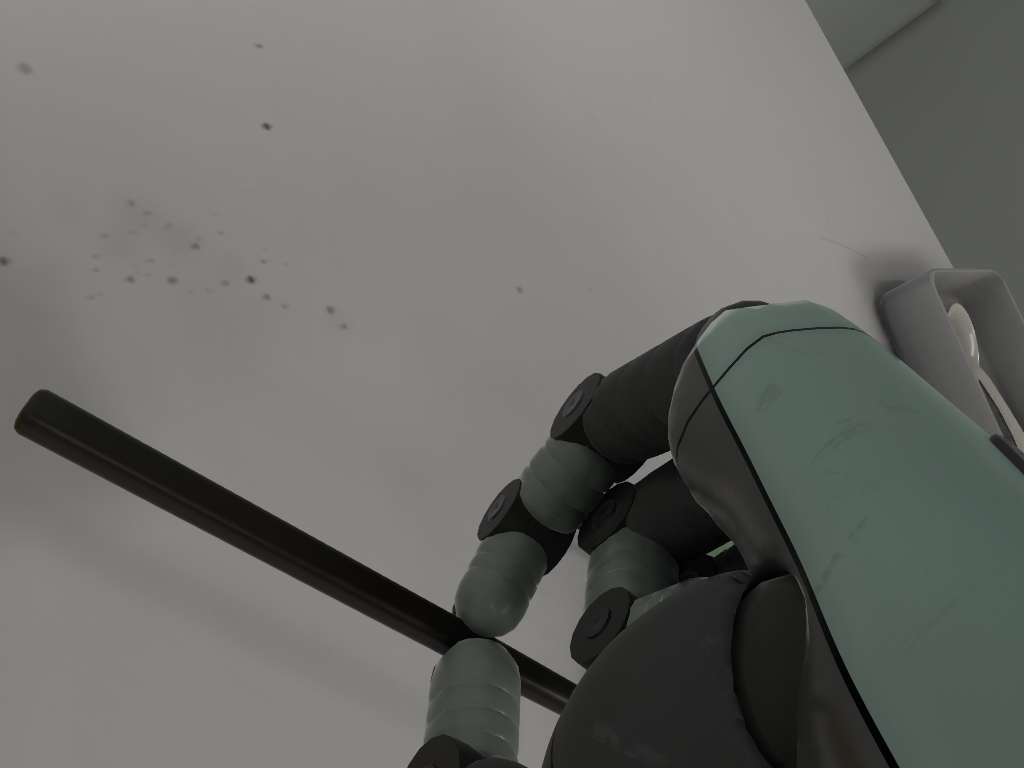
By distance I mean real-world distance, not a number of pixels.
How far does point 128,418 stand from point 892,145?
1.42m

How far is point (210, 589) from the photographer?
267 millimetres

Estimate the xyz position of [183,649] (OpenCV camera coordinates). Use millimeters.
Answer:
(-89, 72, 256)

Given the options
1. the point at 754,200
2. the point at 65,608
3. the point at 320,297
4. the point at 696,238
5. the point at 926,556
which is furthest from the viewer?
the point at 754,200

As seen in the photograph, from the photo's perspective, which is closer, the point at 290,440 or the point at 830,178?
the point at 290,440

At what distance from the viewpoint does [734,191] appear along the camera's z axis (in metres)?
0.53

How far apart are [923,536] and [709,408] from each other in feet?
0.14

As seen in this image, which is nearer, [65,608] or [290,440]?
[65,608]

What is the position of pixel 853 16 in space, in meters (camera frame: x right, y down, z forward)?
(0.451, -0.485, 1.251)

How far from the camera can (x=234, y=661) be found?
0.26m

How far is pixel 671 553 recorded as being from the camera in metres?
0.17

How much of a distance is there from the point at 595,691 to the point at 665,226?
390mm

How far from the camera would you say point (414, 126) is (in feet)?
1.28

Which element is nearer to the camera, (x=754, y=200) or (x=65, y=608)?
(x=65, y=608)

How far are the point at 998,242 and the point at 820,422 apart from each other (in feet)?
4.77

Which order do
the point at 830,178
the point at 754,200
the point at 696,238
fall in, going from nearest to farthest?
the point at 696,238
the point at 754,200
the point at 830,178

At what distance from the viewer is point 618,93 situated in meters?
0.49

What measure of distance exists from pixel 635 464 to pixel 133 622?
15.1 centimetres

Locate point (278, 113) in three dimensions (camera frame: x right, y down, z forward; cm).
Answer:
(-8.6, -10.0, 35.0)

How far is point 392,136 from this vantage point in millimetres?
381

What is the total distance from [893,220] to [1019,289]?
879 millimetres

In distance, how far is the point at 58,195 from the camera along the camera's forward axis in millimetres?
285

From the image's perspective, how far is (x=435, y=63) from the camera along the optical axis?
16.33 inches
